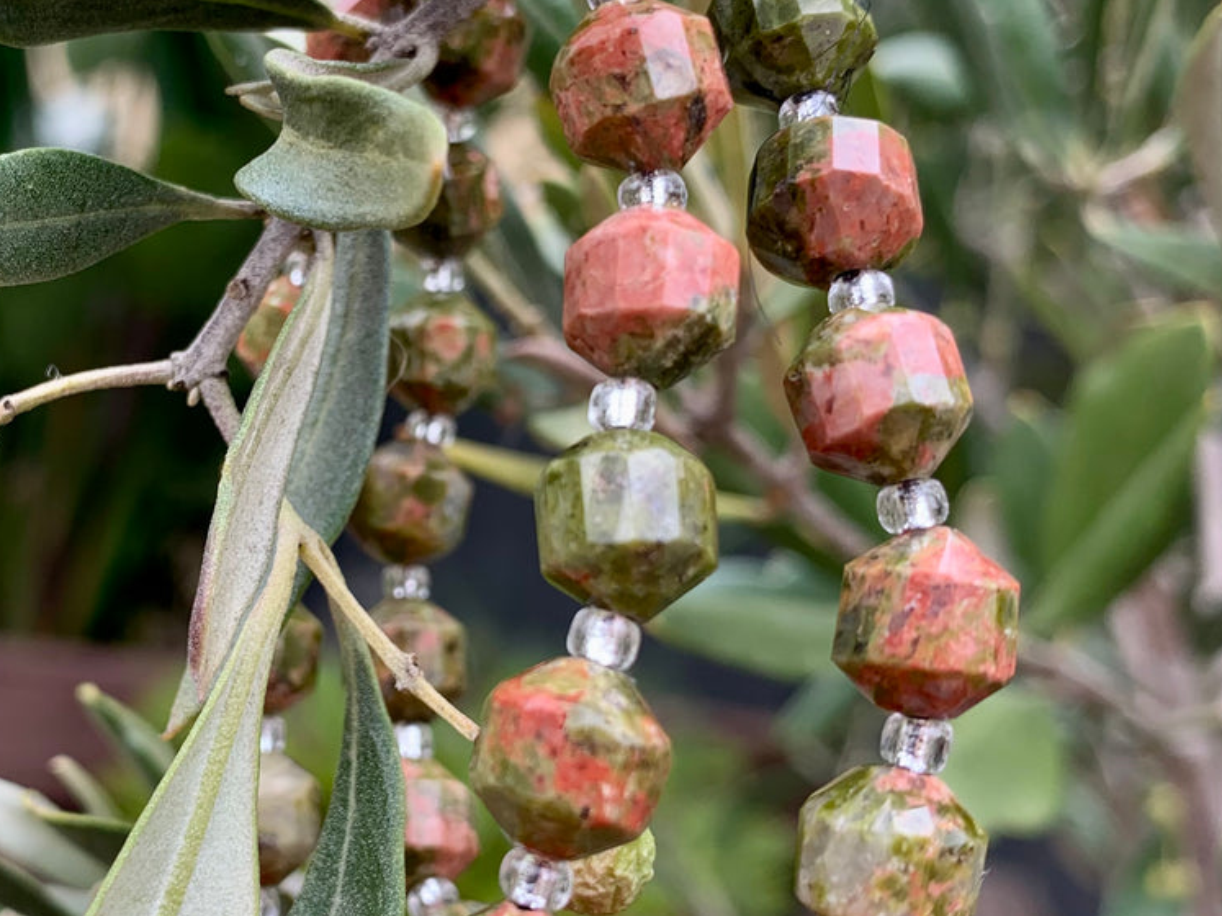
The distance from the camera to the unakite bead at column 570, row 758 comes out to 10 centimetres.
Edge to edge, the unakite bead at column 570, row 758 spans 1 centimetre.
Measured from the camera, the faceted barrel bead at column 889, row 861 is 10 centimetres away.
